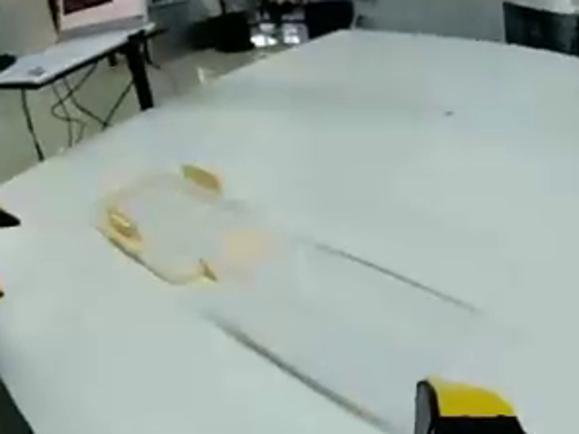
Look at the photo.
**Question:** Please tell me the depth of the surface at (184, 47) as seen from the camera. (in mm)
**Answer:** 4581 mm

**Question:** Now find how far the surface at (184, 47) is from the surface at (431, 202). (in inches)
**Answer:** 190.9 in

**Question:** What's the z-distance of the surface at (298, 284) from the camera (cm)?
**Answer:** 30.9 cm

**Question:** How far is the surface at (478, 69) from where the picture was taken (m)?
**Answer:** 0.751 m

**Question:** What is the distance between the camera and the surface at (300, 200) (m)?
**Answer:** 0.408 m

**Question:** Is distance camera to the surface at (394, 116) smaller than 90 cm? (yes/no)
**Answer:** yes

